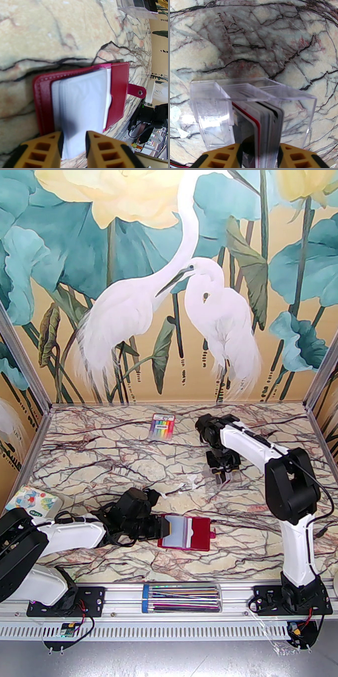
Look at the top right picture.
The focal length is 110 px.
end effector lateral offset to the credit cards at (267, 121) ... 0.2 cm right
wrist cam up-down from the gripper axis to the credit cards at (267, 121) ... 3.0 cm up
